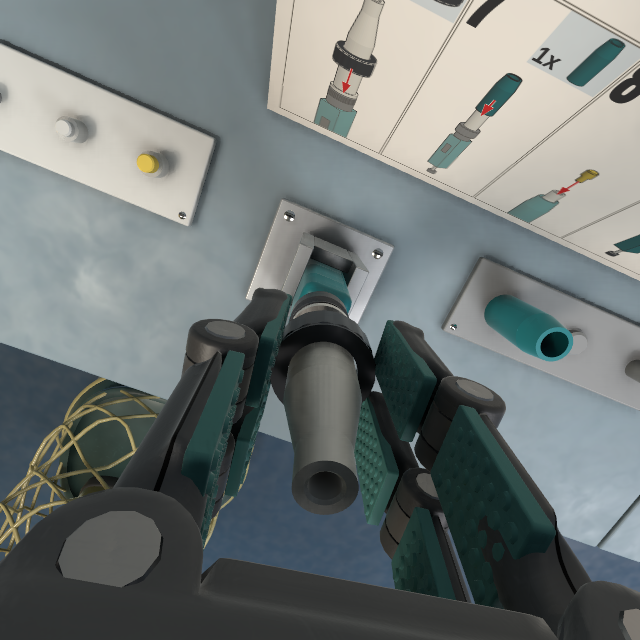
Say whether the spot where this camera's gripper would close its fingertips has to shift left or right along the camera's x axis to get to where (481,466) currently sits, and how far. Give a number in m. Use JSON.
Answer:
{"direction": "right", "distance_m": 0.028}

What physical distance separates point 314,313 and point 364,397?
3.7 cm

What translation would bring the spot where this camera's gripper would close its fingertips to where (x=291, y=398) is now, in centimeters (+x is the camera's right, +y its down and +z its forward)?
(-0.9, -0.1, -1.7)

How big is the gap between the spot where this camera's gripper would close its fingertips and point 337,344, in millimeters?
18

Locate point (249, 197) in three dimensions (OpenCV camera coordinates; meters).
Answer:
(-0.056, -0.098, 0.300)

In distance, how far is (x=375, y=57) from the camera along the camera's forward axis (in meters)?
0.209

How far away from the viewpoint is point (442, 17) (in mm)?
179

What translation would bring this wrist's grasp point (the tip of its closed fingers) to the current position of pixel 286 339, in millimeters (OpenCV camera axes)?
(-13, -17, 7)

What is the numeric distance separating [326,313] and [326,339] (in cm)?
1.3

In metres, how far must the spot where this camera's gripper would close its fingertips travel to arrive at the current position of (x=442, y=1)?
0.185

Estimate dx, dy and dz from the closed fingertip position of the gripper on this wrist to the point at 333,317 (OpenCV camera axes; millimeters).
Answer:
(4, -25, 14)

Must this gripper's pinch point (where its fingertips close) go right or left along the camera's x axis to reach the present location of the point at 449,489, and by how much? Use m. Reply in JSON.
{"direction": "right", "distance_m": 0.026}

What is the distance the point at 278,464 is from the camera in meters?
1.345

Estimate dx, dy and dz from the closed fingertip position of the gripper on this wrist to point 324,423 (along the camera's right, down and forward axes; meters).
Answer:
(0.000, 0.002, -0.033)

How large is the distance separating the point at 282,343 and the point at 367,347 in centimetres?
3.1

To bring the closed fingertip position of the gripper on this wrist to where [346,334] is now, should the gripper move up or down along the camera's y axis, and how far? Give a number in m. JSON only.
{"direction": "up", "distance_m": 0.019}

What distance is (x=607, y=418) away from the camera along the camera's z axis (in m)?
0.367

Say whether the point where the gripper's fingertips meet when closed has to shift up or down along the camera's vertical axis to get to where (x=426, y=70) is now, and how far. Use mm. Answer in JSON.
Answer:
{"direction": "up", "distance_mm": 161}

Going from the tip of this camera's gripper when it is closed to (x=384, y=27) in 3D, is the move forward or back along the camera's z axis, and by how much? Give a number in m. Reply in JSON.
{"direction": "forward", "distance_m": 0.065}

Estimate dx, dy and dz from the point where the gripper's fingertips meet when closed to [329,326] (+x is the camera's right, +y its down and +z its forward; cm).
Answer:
(0.2, -2.2, 0.5)
